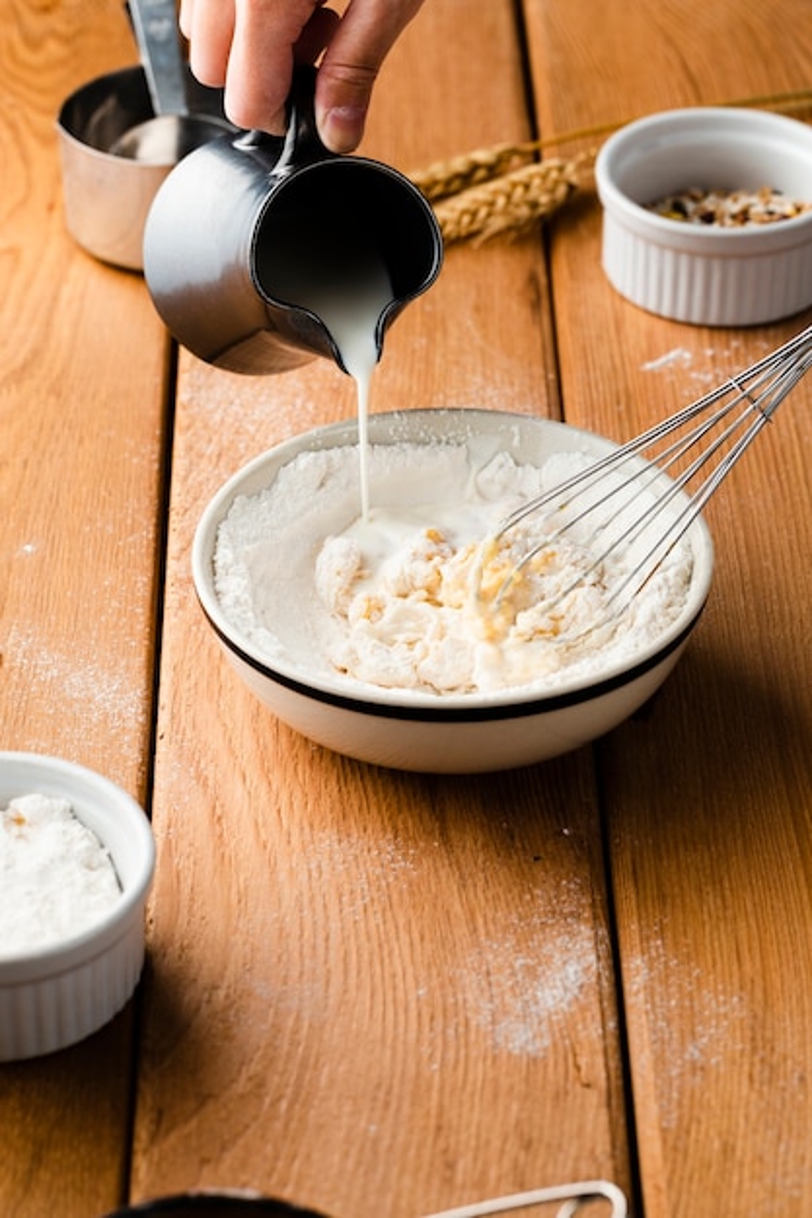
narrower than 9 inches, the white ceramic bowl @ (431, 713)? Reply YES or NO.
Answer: YES
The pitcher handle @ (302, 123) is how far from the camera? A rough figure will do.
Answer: 36 inches
